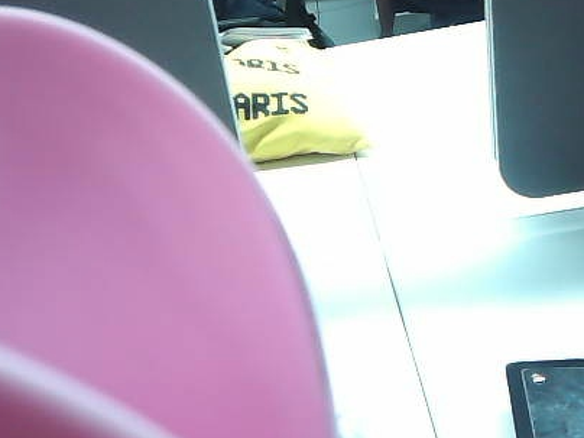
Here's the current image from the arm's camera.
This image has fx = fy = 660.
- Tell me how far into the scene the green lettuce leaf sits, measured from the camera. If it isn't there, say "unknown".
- unknown
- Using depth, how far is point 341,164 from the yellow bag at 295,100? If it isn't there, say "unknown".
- 9.1 centimeters.
